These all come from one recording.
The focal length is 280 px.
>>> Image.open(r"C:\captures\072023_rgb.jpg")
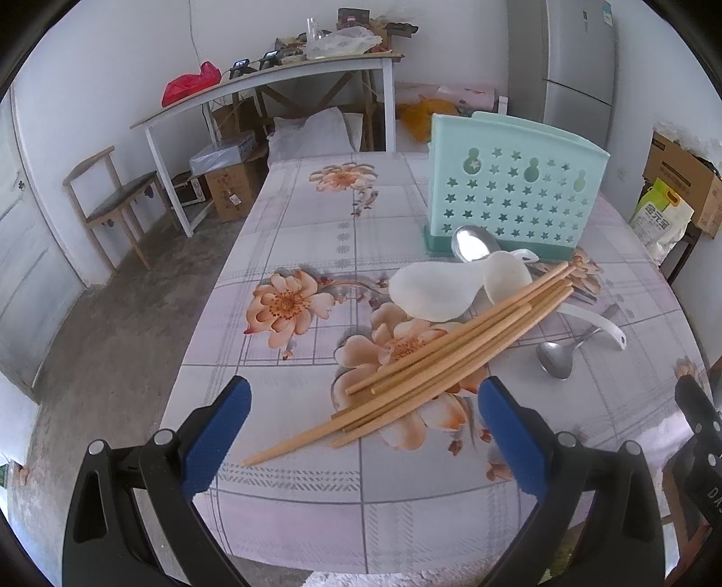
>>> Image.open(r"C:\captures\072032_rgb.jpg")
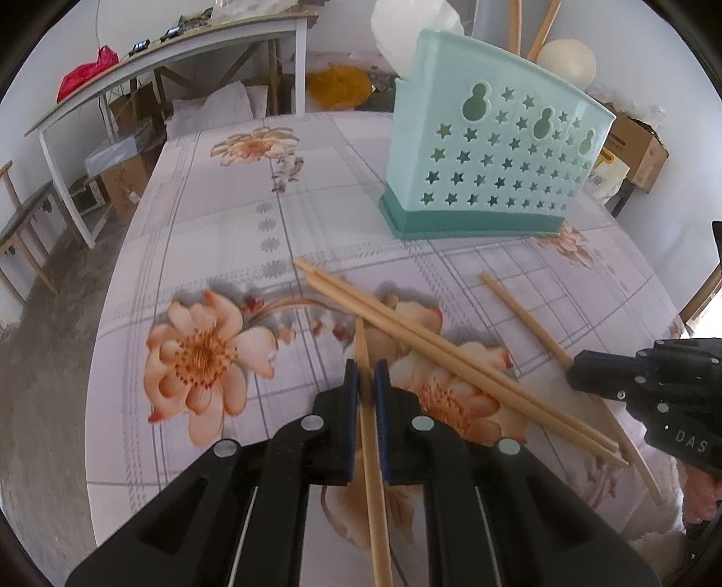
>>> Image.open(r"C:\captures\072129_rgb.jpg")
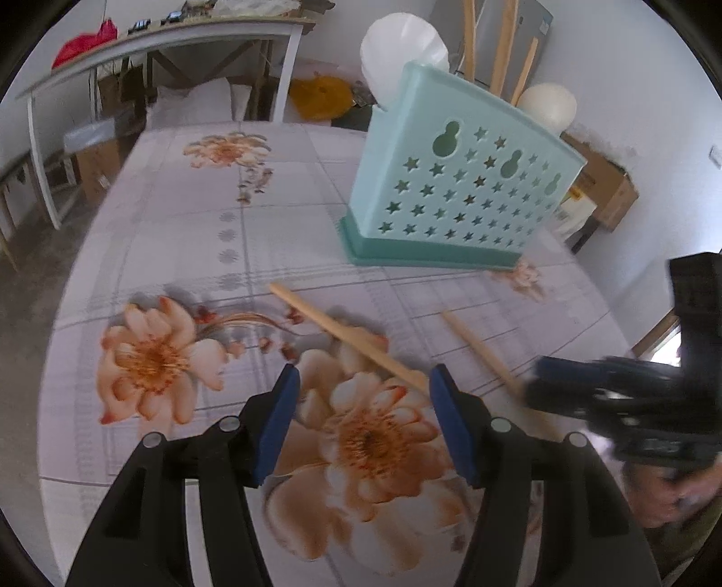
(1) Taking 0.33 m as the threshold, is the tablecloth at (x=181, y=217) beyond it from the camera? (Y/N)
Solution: N
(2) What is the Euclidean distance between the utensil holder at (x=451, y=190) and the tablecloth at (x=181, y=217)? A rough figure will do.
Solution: About 0.21 m, straight-line.
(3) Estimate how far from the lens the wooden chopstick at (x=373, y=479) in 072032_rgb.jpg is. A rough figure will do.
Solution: Roughly 0.10 m from the viewpoint.
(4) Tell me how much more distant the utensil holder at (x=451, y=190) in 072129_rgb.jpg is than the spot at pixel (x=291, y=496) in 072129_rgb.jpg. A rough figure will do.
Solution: I'd say 0.07 m.
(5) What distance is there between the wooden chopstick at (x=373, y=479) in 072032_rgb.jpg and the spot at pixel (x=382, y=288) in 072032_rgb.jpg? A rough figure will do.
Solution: Roughly 0.11 m.
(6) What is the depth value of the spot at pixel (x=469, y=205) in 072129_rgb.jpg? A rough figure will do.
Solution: The camera is 0.18 m from the spot at pixel (x=469, y=205) in 072129_rgb.jpg.
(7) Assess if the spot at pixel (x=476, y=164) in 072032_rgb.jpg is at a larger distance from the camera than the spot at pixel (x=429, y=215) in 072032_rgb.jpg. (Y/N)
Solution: N
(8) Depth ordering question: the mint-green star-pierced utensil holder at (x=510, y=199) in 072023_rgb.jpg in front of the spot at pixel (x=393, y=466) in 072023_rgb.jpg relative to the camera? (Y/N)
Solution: N
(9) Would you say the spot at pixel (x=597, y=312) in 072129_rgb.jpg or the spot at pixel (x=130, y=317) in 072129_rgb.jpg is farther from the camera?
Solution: The spot at pixel (x=597, y=312) in 072129_rgb.jpg is deeper.
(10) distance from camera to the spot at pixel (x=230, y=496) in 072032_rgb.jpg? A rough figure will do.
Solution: Close to 0.05 m.
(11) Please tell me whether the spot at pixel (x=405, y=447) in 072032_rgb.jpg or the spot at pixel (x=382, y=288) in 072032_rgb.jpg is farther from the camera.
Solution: The spot at pixel (x=382, y=288) in 072032_rgb.jpg is more distant.
